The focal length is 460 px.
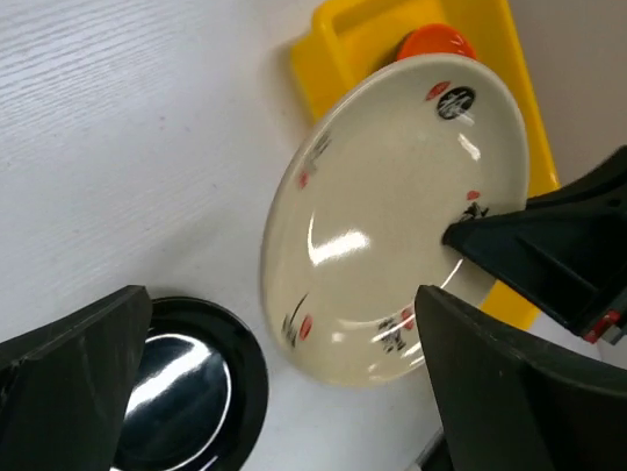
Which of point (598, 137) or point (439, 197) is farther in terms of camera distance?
point (598, 137)

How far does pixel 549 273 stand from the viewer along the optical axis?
9.35 inches

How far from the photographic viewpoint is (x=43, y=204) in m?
0.263

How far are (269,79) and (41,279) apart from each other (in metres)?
0.219

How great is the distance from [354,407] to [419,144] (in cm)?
29.3

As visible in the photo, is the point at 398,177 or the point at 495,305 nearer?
the point at 398,177

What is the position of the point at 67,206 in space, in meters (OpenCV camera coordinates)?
(-0.150, -0.018, 0.271)

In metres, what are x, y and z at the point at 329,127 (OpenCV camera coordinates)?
(0.005, -0.038, 0.160)

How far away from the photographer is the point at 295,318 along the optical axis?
0.186m

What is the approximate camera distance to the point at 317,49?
0.332 meters

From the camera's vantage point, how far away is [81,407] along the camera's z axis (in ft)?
0.336

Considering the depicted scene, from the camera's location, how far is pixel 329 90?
35.0 cm

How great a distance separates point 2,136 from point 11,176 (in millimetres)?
22

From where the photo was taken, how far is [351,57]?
16.08 inches

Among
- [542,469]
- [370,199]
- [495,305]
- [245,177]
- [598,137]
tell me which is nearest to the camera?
[542,469]

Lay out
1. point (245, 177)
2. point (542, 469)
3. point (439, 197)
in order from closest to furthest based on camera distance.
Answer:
point (542, 469) → point (439, 197) → point (245, 177)

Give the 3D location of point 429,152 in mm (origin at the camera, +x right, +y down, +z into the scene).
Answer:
(52, -37, 206)

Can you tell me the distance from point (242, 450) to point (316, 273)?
201mm

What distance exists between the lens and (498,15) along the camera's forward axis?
1.494ft

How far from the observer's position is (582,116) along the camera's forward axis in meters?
0.556

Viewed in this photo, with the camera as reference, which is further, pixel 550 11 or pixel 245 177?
pixel 550 11

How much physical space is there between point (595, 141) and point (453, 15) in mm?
239

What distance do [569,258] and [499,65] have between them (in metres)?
0.317
